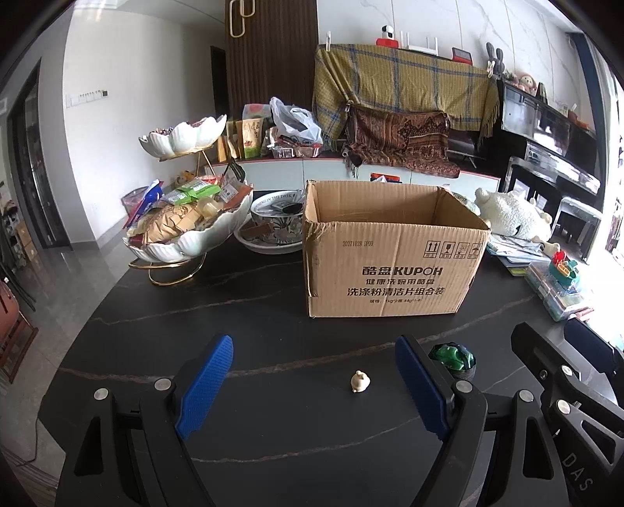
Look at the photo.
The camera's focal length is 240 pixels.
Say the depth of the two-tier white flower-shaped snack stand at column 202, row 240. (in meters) 0.345 m.
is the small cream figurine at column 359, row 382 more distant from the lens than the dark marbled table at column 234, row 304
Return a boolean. False
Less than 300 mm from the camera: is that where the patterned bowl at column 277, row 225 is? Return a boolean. False
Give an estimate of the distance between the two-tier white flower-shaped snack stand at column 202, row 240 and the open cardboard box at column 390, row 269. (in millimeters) 274 mm.
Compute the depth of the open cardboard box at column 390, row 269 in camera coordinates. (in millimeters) 273 mm.
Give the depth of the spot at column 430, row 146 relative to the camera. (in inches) 51.7 in.
